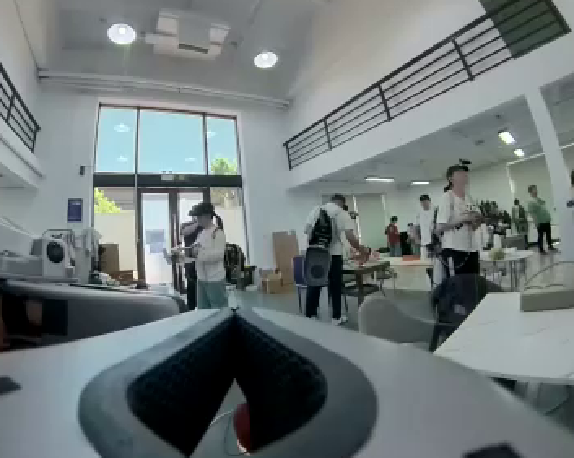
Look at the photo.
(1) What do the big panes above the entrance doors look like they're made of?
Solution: They appear to be made of clear glass.
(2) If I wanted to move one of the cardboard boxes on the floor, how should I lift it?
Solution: With both hands, from underneath
(3) I'd like to know the distance between the dark railing at (433, 62) and point (256, 90). I need it in centimeters. Tell me briefly.
Solution: It's about 404 cm.
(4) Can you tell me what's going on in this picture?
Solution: Several people, some wearing headgear, are standing around tables in a bright, high-ceilinged room with tall windows and a railed upper level, seen from behind a dark gripper.
